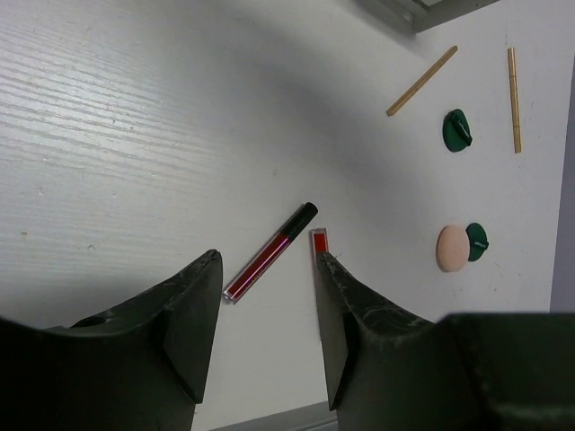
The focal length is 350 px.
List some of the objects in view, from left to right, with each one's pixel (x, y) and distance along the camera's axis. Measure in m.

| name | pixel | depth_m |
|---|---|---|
| red and black marker | [243, 282] | 0.265 |
| wooden stick | [422, 81] | 0.387 |
| beige oval disc | [453, 246] | 0.432 |
| wooden stick | [512, 63] | 0.511 |

